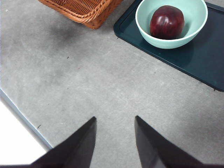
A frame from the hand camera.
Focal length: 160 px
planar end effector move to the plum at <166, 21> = 9.0 centimetres right, 7.2 centimetres up.
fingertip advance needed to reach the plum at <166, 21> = 18.9 centimetres.
